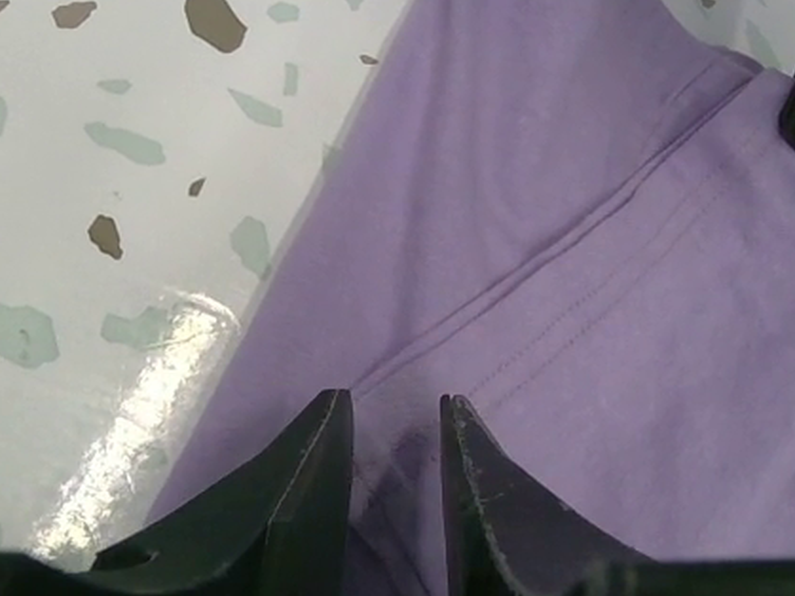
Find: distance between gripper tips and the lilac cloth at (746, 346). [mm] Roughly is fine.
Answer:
116 mm, roughly.
